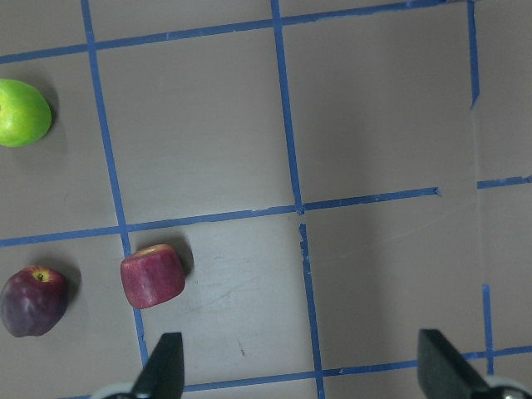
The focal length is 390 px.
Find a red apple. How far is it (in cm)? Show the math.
Pixel: (152, 273)
Edges: (123, 285), (181, 266)
Size in the image = sqrt((181 - 123)^2 + (285 - 266)^2) = 61 px
Real size ≈ 7.2 cm
Depth = focal length * real size / size in the image = 390 * 7.2 / 61 = 46.0 cm
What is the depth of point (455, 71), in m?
0.49
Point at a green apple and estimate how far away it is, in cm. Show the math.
Pixel: (25, 110)
Edges: (25, 83), (25, 145)
Size in the image = 145 - 83 = 62 px
Real size ≈ 7.4 cm
Depth = focal length * real size / size in the image = 390 * 7.4 / 62 = 46.5 cm
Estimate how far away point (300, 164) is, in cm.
50.6
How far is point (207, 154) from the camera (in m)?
0.51
